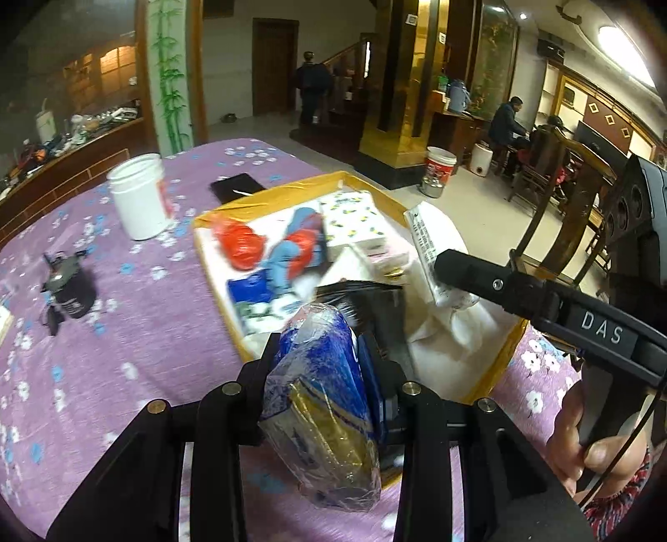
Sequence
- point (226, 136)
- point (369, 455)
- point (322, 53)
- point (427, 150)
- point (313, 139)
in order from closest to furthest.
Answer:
1. point (369, 455)
2. point (427, 150)
3. point (313, 139)
4. point (226, 136)
5. point (322, 53)

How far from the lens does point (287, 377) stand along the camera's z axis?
80mm

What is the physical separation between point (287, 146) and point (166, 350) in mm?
2988

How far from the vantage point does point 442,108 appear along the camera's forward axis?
167.0 centimetres

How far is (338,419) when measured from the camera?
0.070m

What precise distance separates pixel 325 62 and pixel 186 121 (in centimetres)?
227.7

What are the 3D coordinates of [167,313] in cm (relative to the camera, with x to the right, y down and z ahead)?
(-15.5, 4.1, 22.6)

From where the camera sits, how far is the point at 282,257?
0.212 m

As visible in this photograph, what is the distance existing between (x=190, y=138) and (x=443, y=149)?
229.1cm

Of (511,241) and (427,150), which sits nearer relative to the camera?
(511,241)

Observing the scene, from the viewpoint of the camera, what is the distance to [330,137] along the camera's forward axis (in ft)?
8.424

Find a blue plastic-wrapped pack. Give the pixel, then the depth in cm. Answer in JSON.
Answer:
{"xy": [321, 400], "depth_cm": 7.2}

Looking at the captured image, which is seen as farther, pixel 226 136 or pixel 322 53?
pixel 322 53

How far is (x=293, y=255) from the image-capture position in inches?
8.32

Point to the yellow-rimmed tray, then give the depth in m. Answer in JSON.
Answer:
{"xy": [495, 355], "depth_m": 0.194}

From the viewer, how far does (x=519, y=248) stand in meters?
0.761

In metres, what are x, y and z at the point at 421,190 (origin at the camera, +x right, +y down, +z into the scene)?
(0.901, -0.735, 2.087)

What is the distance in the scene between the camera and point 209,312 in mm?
232

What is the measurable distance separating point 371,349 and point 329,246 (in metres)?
0.133
